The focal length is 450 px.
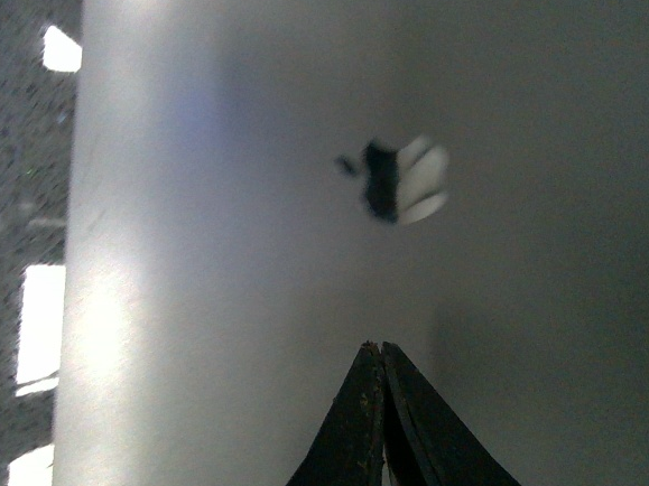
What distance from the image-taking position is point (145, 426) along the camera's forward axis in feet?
0.440

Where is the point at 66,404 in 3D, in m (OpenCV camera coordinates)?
(-0.081, 0.051, 0.139)

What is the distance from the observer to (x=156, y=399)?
0.134 metres

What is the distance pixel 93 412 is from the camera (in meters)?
0.137

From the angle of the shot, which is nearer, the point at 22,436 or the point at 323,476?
the point at 323,476

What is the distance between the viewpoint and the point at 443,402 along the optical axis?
77mm

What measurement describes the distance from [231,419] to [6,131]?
0.130 m

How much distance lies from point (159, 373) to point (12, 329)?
0.179 feet

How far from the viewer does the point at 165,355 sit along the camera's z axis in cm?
13.6

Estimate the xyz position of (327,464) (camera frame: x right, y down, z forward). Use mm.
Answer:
(0, 32, 63)

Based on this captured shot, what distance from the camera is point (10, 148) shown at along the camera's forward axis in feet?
0.525

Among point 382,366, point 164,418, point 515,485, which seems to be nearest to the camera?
point 515,485

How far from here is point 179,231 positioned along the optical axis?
0.142 meters

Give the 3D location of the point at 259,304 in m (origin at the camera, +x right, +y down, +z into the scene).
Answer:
(-0.020, 0.019, 0.139)

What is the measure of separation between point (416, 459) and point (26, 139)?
0.167 meters

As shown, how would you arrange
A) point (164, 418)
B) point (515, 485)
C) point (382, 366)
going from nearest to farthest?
point (515, 485) < point (382, 366) < point (164, 418)

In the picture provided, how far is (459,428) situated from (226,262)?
90 mm

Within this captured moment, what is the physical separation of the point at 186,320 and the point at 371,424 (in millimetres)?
83

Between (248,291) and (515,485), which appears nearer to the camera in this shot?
(515,485)

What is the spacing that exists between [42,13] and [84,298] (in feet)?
0.364

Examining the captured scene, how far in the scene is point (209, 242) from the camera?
5.55 inches

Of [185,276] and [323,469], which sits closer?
[323,469]

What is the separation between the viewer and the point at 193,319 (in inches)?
5.39
